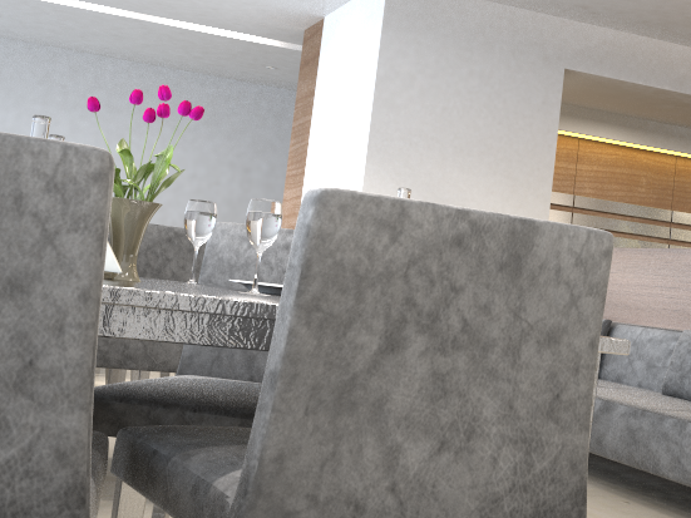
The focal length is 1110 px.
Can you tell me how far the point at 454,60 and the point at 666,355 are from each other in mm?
2560

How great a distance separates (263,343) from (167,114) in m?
0.46

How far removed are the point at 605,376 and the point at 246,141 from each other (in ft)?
20.7

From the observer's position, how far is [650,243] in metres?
8.61

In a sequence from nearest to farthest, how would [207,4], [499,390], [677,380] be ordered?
[499,390] → [677,380] → [207,4]

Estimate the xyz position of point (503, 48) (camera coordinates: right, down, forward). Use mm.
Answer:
(983, -1312, 6793)

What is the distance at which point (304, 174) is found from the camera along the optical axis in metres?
7.79

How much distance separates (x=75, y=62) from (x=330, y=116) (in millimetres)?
4013

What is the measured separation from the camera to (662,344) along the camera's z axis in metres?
4.94

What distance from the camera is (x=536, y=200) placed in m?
6.88

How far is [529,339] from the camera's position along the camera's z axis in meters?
1.22

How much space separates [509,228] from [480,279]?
0.06 meters

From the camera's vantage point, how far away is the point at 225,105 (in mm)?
10859

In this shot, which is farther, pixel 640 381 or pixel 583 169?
pixel 583 169

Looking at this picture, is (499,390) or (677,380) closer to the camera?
(499,390)

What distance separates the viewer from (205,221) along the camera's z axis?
1.84m

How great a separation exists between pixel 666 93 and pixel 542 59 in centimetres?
102

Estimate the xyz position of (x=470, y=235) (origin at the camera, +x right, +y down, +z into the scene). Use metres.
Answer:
(0.13, -0.03, 1.17)

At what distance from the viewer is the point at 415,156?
662cm

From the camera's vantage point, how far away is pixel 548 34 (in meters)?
6.89

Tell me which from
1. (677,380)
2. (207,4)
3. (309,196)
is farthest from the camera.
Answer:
(207,4)

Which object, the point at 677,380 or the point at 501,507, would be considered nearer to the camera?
the point at 501,507

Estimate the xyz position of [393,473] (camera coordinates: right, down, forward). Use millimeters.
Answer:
(51, 223, 1171)
